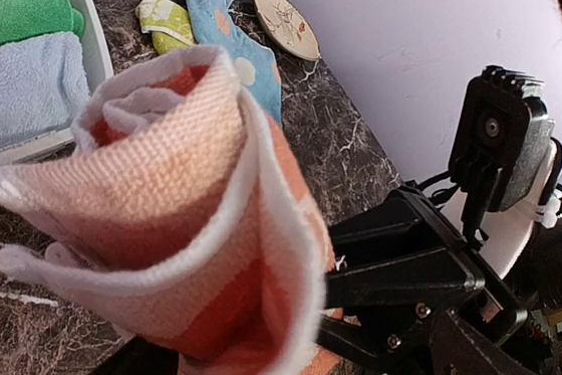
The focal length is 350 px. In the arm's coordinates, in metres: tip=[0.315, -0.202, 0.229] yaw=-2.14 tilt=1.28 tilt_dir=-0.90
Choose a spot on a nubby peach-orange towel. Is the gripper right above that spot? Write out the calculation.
Nubby peach-orange towel: at (180, 213)
Going straight down, the gripper lands at: (100, 355)
Offset right in the picture ≈ -0.054 m (as if seen from straight overhead; perspective puts the point's pixel right of the landing spot)
Offset up in the picture ≈ 0.013 m
Picture right, in the arm's axes = (cos(yaw), sin(yaw)) = (cos(-2.14), sin(-2.14)) = (-0.539, -0.842)
Picture up, in the arm's axes = (-sin(yaw), cos(yaw)) = (0.842, -0.539)
Move = offset right × picture right + offset up × picture up = -0.054 × (-0.539, -0.842) + 0.013 × (0.842, -0.539) = (0.040, 0.038) m
Goal = tip + move = (0.315, -0.202) + (0.040, 0.038) = (0.355, -0.164) m
Length of the move = √(0.040² + 0.038²) = 0.055 m
Lined up (within 0.02 m)? 0.055 ≥ 0.02, so no
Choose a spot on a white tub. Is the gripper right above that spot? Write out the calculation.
White tub: at (37, 150)
Going straight down, the gripper lands at: (100, 355)
Offset right in the picture ≈ -0.099 m
Offset up in the picture ≈ 0.098 m
Picture right, in the arm's axes = (cos(yaw), sin(yaw)) = (cos(-2.14), sin(-2.14)) = (-0.539, -0.842)
Picture up, in the arm's axes = (-sin(yaw), cos(yaw)) = (0.842, -0.539)
Move = offset right × picture right + offset up × picture up = -0.099 × (-0.539, -0.842) + 0.098 × (0.842, -0.539) = (0.136, 0.031) m
Goal = tip + move = (0.315, -0.202) + (0.136, 0.031) = (0.451, -0.171) m
Length of the move = √(0.136² + 0.031²) = 0.139 m
Lined up (within 0.02 m)? 0.139 ≥ 0.02, so no
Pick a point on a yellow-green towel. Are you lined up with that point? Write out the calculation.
Yellow-green towel: at (164, 19)
Going straight down, the gripper lands at: (100, 355)
Offset right in the picture ≈ -0.063 m (as if seen from straight overhead; perspective puts the point's pixel right of the landing spot)
Offset up in the picture ≈ 0.381 m
Picture right, in the arm's axes = (cos(yaw), sin(yaw)) = (cos(-2.14), sin(-2.14)) = (-0.539, -0.842)
Picture up, in the arm's axes = (-sin(yaw), cos(yaw)) = (0.842, -0.539)
Move = offset right × picture right + offset up × picture up = -0.063 × (-0.539, -0.842) + 0.381 × (0.842, -0.539) = (0.355, -0.152) m
Goal = tip + move = (0.315, -0.202) + (0.355, -0.152) = (0.670, -0.354) m
Length of the move = √(0.355² + (-0.152)²) = 0.386 m
Lined up (within 0.02 m)? 0.386 ≥ 0.02, so no
